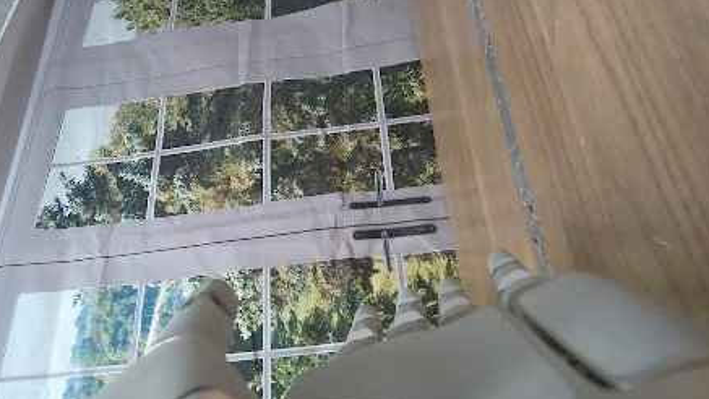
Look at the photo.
<question>Say which is nearer to the lens: pixel (106, 339) or pixel (581, 54).</question>
<answer>Pixel (581, 54)</answer>
<question>distance camera pixel (437, 140)
A rough figure will do.</question>
<answer>580 mm</answer>
<question>is pixel (33, 167) more distant from the lens than pixel (390, 260)</question>
<answer>Yes</answer>
<question>What distance separates pixel (695, 313) from the camera? A rough figure will do.</question>
<answer>132 mm</answer>
<question>Checking: how far is pixel (213, 49) from my camera right now? A rough figure will do.</question>
<answer>734 mm</answer>
